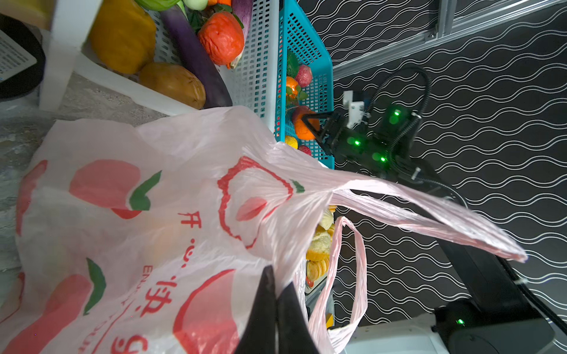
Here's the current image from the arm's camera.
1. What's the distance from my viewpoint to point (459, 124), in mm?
approx. 560mm
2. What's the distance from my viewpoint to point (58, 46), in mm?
approx. 109mm
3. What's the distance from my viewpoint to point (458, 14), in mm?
approx. 540mm
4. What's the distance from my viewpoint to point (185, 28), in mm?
approx. 287mm
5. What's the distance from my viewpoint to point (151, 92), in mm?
approx. 187mm
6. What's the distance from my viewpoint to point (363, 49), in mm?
approx. 677mm
